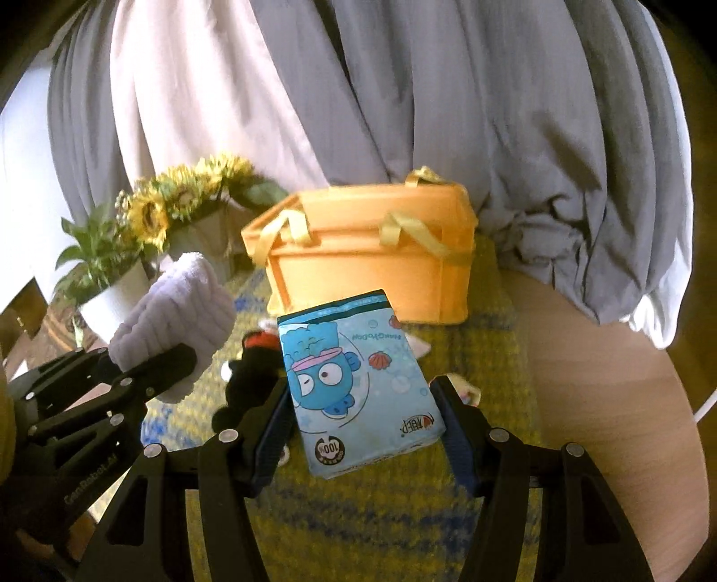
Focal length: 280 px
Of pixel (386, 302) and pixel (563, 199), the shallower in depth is pixel (386, 302).
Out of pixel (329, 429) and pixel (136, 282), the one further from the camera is pixel (136, 282).
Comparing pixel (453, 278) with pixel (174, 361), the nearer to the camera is pixel (174, 361).
